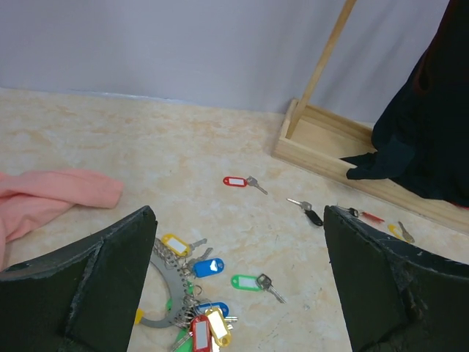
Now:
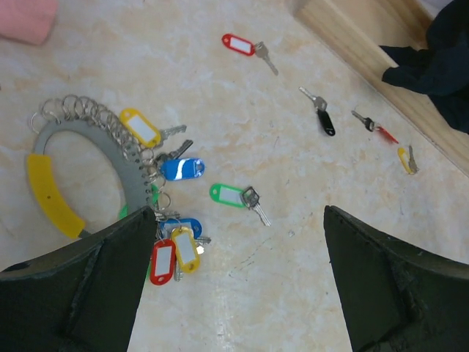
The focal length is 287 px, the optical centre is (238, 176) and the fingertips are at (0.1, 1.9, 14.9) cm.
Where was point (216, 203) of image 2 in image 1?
[237, 289]
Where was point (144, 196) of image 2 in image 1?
[182, 289]
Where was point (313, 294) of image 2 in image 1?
out of view
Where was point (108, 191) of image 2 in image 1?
[157, 290]
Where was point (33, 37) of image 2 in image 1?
[110, 204]
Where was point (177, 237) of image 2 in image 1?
[210, 316]
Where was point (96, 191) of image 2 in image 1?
[150, 291]
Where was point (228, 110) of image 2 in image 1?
[235, 223]
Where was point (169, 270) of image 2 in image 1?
[207, 344]
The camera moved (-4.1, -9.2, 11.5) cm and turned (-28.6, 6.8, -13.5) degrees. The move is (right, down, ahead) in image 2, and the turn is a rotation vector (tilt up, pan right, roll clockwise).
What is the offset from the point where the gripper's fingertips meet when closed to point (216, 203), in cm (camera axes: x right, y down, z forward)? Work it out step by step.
Match in image 1: (237, 289)
Lens distortion: small
Without the rotation = (237, 289) rotated by (28.6, -6.8, 13.5) degrees = (195, 135)
Disparity in y = 135 - 203 = -68 px
Pixels from centre = 135 - 176 = -41 px
Depth = (focal length * move down - pixels from centre * move ahead) / disparity = (287 * (-9.2) - (-41) * 11.5) / (-68) = (-2640.4 - (-471.5)) / (-68) = -2168.9 / (-68) = 31.9 cm
Right of the camera = (x - centre x) * depth / focal length = (216 - 238) * 31.9 / 287 = -2.4 cm
Down from the camera = (y - centre y) * depth / focal length = (203 - 176) * 31.9 / 287 = 3.0 cm
Offset = (right, down, depth) - fingertips = (-2.4, 3.0, 31.9) - (0.1, 1.9, 14.9) = (-2.5, 1.1, 17.0) cm
Would the fingertips close on that exact spot? no
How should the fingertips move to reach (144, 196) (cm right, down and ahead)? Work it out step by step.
Match in image 1: (182, 289)
Lens distortion: small
Without the rotation = (182, 289) rotated by (28.6, -6.8, 13.5) degrees = (141, 123)
Disparity in y = 123 - 196 = -73 px
Pixels from centre = 123 - 176 = -53 px
Depth = (focal length * move down - pixels from centre * move ahead) / disparity = (287 * (-9.2) - (-53) * 11.5) / (-73) = (-2640.4 - (-609.5)) / (-73) = -2030.9 / (-73) = 27.8 cm
Right of the camera = (x - centre x) * depth / focal length = (144 - 238) * 27.8 / 287 = -9.1 cm
Down from the camera = (y - centre y) * depth / focal length = (196 - 176) * 27.8 / 287 = 1.9 cm
Offset = (right, down, depth) - fingertips = (-9.1, 1.9, 27.8) - (0.1, 1.9, 14.9) = (-9.2, 0.0, 12.9) cm
Would the fingertips close on that exact spot? no
